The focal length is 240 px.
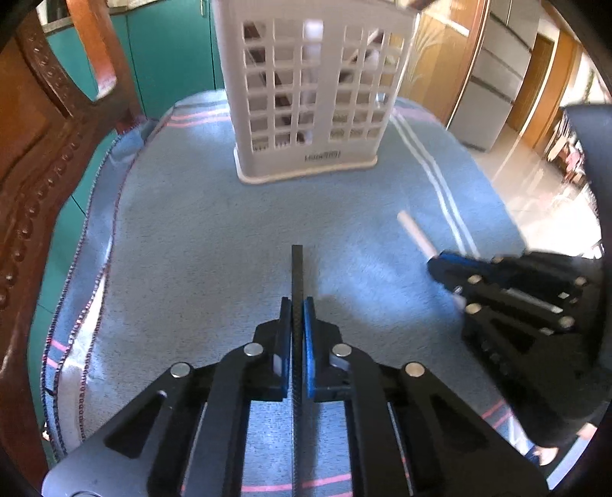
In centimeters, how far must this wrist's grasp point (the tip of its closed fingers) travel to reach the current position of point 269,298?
1.7

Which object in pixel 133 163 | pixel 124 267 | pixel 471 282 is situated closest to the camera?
pixel 471 282

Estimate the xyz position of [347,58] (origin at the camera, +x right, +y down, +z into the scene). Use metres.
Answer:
(0.034, -0.123, 0.115)

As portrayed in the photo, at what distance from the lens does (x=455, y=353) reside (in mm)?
115

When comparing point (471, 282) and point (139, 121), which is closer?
point (471, 282)

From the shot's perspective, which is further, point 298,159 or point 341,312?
point 298,159

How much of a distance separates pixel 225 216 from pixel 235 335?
86mm

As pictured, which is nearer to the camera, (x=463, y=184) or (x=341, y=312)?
(x=341, y=312)

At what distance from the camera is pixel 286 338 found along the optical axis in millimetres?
88

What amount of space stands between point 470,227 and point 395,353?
137mm

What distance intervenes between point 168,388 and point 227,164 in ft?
0.608

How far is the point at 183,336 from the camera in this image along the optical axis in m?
0.116

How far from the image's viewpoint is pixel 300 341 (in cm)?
11.5

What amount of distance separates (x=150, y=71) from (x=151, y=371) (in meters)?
1.310

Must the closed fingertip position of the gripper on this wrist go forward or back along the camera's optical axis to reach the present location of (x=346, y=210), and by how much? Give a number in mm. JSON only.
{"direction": "forward", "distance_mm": 44}

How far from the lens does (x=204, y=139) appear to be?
0.209 meters

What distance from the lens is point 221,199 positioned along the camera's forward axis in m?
0.174

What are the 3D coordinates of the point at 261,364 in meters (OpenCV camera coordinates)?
(-0.012, 0.041, 0.073)

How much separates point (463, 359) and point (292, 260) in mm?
134

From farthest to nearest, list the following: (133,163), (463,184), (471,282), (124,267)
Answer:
(463,184)
(133,163)
(124,267)
(471,282)

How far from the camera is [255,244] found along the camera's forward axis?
6.10 inches

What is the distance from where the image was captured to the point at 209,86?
935 millimetres

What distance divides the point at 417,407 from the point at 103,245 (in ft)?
0.687

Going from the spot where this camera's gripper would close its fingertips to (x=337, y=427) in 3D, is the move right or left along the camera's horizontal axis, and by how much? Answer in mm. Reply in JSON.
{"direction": "right", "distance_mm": 22}

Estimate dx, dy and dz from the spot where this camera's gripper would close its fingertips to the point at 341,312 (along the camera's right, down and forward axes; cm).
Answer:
(2.7, 0.4, 0.2)

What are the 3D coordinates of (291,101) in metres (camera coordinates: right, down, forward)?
(-0.003, -0.098, 0.137)

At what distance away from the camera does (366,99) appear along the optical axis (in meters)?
0.146
